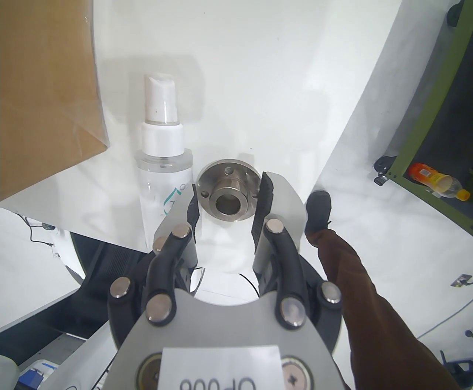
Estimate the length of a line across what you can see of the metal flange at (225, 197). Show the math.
Physical size ~ 4.7 cm
Edge pixels: (221, 220), (232, 159)
Size in pixels = sqrt((232 - 221)**2 + (220 - 159)**2) = 62 px
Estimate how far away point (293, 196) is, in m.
0.097
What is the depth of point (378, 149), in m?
0.700
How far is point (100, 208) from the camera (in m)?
0.183
